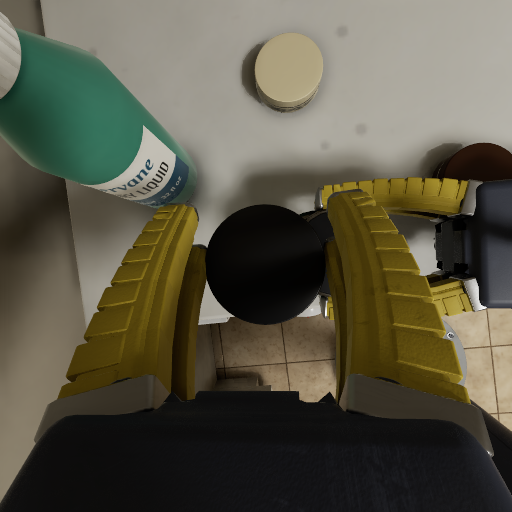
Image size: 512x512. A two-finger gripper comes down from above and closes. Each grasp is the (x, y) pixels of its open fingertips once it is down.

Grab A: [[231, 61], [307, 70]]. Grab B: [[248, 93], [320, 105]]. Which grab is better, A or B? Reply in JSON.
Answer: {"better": "B", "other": "finger_hits_object"}

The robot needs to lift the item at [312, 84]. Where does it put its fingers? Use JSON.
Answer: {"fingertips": [[249, 79], [327, 78]]}

